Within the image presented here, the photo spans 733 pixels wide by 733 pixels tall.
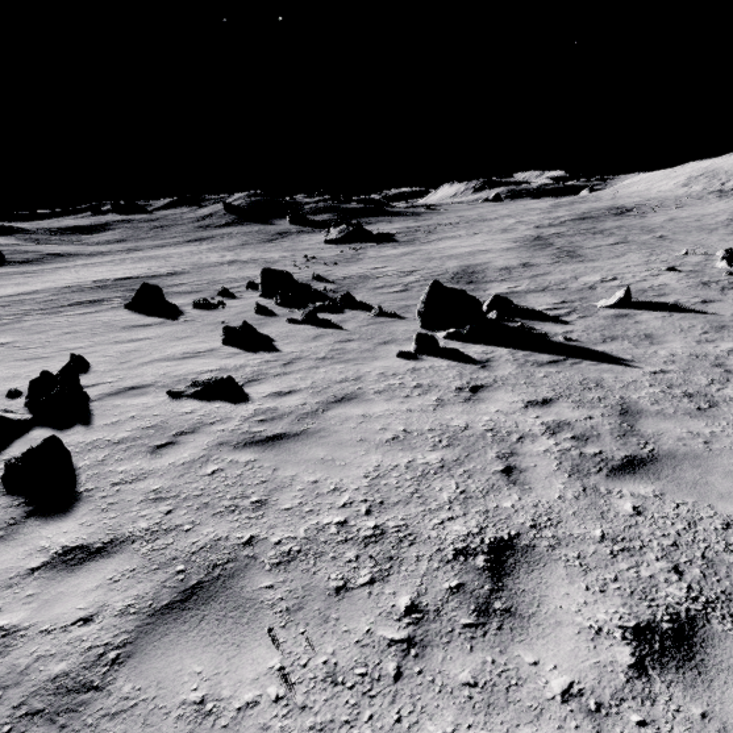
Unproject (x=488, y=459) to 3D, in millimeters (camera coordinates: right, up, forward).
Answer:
(1353, -1041, 4669)

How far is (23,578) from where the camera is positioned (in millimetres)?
3024

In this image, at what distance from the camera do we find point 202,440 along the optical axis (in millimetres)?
5347

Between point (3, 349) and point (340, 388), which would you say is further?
point (3, 349)

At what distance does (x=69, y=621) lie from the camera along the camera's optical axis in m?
2.65

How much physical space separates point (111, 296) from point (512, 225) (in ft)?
138

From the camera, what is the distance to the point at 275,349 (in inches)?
415

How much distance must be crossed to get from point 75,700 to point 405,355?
7738mm

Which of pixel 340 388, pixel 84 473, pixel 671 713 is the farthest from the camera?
pixel 340 388

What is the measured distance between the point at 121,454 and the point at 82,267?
1690 inches

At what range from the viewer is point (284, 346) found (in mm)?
10790

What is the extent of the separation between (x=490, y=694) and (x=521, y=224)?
175ft

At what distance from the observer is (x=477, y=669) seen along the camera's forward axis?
2.31m

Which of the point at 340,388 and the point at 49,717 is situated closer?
the point at 49,717

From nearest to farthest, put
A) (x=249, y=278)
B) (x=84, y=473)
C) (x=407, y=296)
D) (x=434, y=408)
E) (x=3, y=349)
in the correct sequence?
(x=84, y=473) < (x=434, y=408) < (x=3, y=349) < (x=407, y=296) < (x=249, y=278)

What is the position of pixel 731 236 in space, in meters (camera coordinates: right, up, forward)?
(22.16, 7.90, 26.33)

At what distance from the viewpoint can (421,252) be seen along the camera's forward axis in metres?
33.2

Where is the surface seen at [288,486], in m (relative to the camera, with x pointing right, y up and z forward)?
(-0.79, -1.21, 4.21)

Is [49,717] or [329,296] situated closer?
[49,717]

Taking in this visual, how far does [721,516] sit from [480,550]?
2179 millimetres

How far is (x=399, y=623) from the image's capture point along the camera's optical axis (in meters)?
2.61

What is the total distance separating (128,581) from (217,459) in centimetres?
187

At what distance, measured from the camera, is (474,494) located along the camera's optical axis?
401cm
